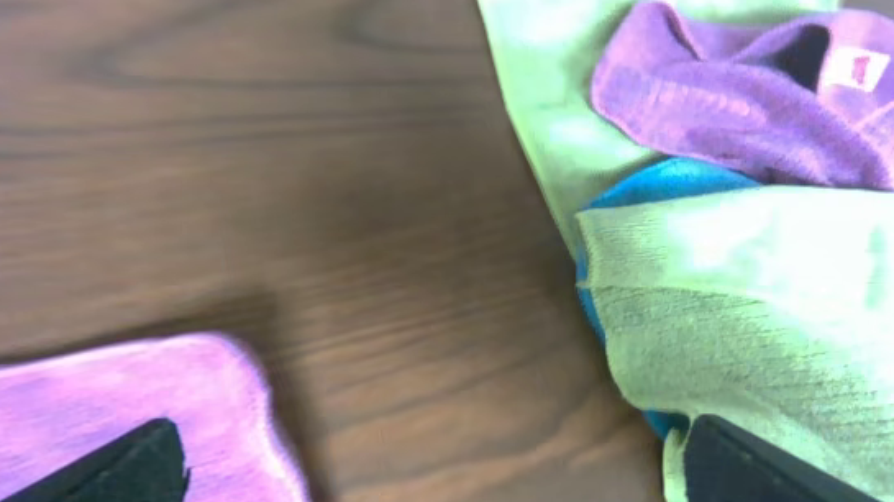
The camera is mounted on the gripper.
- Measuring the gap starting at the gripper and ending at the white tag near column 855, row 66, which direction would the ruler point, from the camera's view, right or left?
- right
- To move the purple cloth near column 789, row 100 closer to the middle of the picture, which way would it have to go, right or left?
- left
